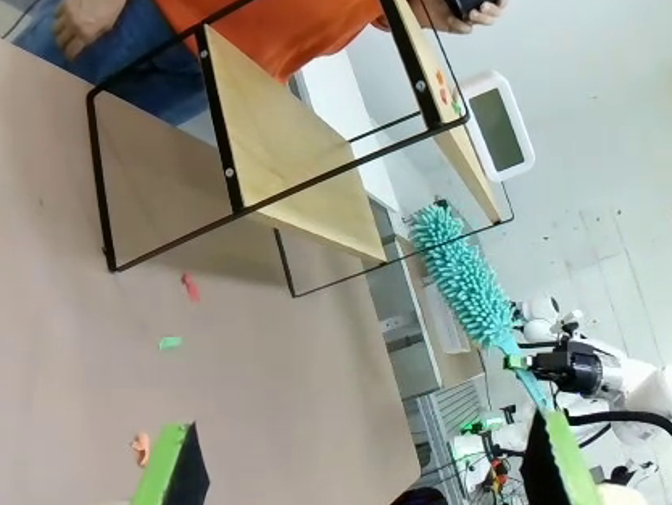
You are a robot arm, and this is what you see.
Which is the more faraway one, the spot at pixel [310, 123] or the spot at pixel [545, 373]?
spot at pixel [545, 373]
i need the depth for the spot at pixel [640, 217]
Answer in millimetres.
3806
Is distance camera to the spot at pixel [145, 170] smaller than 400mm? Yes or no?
no
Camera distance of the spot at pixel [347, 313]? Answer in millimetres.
1095
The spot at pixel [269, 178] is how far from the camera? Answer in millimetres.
550
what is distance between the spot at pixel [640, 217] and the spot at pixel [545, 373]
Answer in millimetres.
3455
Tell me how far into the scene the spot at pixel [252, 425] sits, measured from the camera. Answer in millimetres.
663
